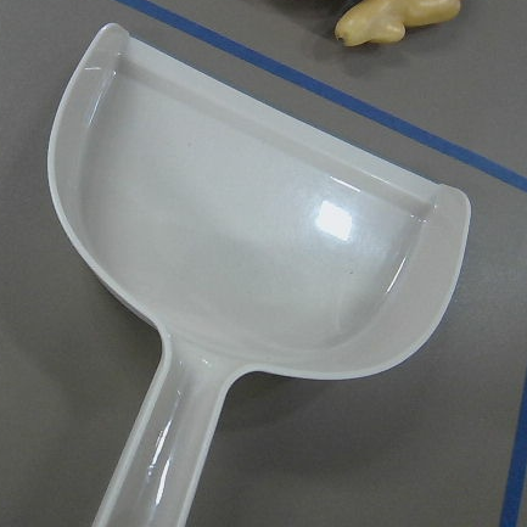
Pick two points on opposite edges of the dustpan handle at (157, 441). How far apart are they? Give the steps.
Actual span ~ 2.9 cm
Opposite edges: (132, 432), (204, 459)
Apparent span = sqrt((204 - 132)**2 + (459 - 432)**2) = 77 px
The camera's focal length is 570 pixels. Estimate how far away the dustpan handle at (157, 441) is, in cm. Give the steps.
Depth = focal length * actual span / apparent span = 570 * 2.9 / 77 = 21.5 cm
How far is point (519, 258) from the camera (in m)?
0.356
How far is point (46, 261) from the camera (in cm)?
30.2
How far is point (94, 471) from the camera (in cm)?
27.7
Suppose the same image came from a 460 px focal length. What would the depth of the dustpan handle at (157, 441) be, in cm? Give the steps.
Depth = focal length * actual span / apparent span = 460 * 2.9 / 77 = 17.3 cm
